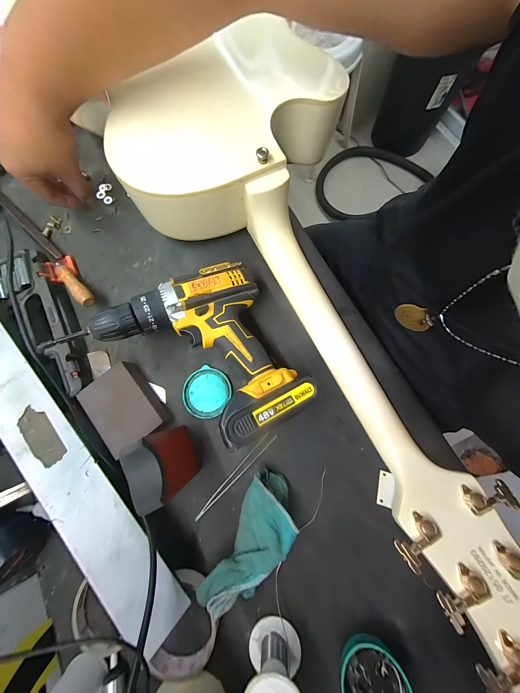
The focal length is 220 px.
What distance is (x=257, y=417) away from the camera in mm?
208

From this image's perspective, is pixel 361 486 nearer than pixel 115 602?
No

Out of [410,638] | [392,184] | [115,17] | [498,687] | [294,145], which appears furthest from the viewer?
[392,184]

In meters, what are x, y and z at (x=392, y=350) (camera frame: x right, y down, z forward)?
(0.199, 0.006, 0.336)

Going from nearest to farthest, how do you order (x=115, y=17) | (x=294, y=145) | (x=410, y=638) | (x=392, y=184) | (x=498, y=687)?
(x=498, y=687), (x=115, y=17), (x=410, y=638), (x=294, y=145), (x=392, y=184)

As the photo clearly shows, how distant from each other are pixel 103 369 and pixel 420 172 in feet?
5.507

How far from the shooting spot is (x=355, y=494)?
0.876ft

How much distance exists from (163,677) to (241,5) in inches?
25.03

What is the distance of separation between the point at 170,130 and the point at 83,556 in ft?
1.541

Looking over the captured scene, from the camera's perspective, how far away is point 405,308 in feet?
0.970

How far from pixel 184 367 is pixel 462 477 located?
347 mm

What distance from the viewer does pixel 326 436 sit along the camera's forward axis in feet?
0.937

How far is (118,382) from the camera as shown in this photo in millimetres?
285

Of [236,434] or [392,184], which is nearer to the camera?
[236,434]

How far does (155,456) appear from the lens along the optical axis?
0.205 metres

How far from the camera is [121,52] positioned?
23.0 centimetres

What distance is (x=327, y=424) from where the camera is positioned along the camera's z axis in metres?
0.287

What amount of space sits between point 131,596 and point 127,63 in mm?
530

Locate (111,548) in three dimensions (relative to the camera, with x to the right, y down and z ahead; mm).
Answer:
(-144, 195, 217)

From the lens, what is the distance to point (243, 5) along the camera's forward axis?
7.80 inches

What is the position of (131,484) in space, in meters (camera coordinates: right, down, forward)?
(-0.114, 0.123, 0.200)

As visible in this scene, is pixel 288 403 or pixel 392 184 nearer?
pixel 288 403

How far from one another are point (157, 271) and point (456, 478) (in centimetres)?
46.0
